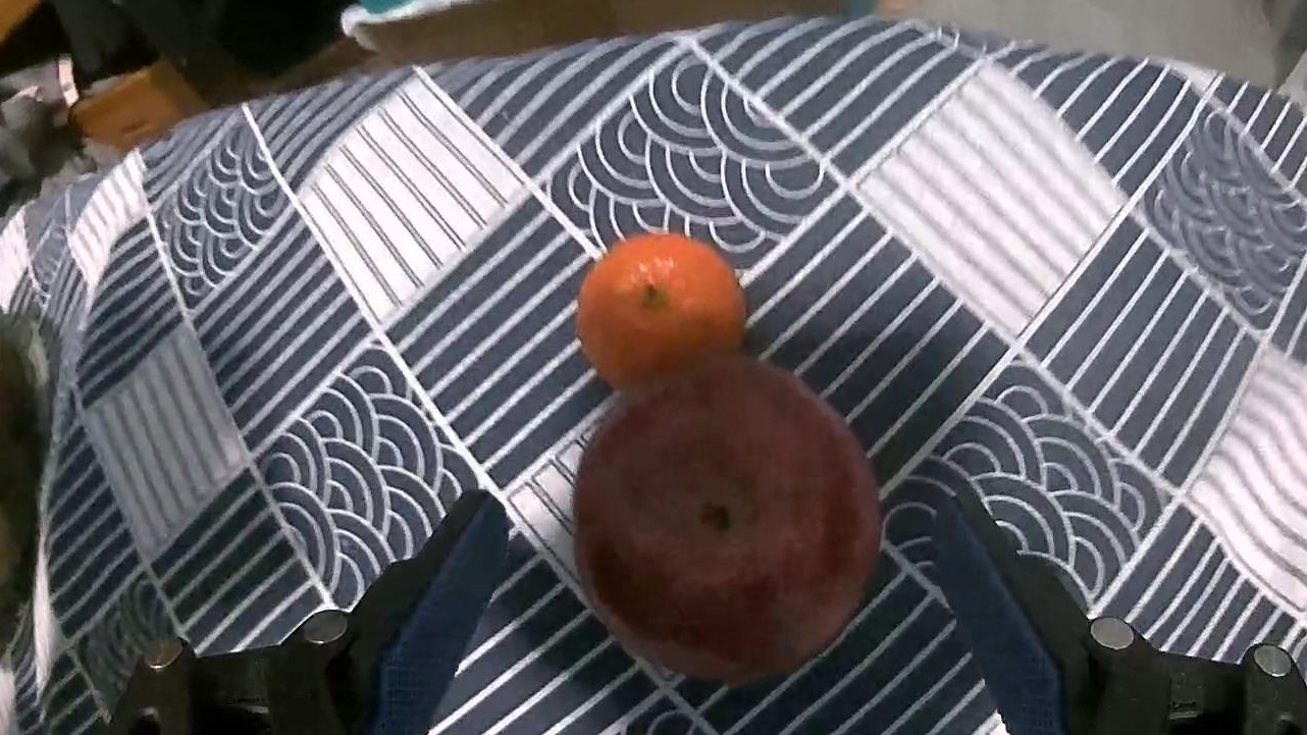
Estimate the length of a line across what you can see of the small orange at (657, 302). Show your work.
True span: about 4.3 cm
Edge pixels: (577, 330), (734, 276)
Apparent span = sqrt((734 - 577)^2 + (330 - 276)^2) = 166 px
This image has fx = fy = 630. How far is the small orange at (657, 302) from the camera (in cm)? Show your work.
Depth = focal length * true span / apparent span = 630 * 4.3 / 166 = 16.3 cm
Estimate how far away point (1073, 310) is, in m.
0.183
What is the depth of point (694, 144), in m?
0.201
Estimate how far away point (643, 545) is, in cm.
12.0
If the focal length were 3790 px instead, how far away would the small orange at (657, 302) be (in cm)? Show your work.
Depth = focal length * true span / apparent span = 3790 * 4.3 / 166 = 98.2 cm
